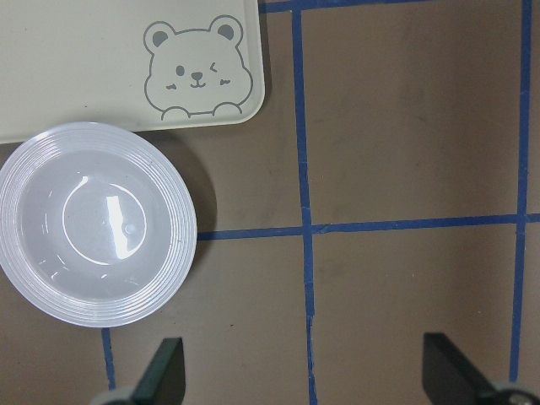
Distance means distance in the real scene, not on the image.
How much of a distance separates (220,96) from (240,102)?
0.021 meters

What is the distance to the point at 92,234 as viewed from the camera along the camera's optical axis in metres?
0.444

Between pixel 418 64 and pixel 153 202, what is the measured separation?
0.316 metres

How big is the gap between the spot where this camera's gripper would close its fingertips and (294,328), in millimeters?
316

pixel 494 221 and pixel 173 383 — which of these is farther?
pixel 494 221

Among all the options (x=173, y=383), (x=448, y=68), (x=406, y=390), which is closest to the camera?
(x=173, y=383)

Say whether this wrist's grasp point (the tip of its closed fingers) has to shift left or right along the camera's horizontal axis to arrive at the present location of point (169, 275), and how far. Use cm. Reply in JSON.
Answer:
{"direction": "left", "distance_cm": 12.3}

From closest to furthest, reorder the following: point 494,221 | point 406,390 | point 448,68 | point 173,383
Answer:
point 173,383, point 448,68, point 494,221, point 406,390

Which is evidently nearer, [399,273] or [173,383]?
[173,383]

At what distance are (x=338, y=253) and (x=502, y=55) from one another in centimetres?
26.8

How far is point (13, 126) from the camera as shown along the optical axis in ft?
1.405

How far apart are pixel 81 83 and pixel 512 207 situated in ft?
1.594

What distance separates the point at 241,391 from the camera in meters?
0.479

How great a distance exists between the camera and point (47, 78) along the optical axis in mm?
418

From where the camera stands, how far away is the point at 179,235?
16.42 inches

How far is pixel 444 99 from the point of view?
0.412 metres

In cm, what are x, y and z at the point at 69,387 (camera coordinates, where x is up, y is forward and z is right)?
(-23.1, 48.6, -25.2)

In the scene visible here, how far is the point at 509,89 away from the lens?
0.408 meters

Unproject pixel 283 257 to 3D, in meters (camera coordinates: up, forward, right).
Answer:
(-0.063, 0.448, 0.014)

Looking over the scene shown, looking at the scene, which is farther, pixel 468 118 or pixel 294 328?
pixel 294 328

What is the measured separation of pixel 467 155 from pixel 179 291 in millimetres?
355

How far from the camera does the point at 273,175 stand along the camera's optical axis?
432 millimetres

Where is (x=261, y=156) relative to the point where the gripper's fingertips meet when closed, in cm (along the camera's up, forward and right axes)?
(10.8, 26.8, -2.2)

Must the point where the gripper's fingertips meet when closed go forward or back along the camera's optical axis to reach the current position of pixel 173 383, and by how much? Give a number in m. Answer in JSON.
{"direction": "back", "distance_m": 0.030}

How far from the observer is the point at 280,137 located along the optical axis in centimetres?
42.4

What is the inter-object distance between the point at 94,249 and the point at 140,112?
16.4 centimetres

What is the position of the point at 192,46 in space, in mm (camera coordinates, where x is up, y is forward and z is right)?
(162, 409, -82)
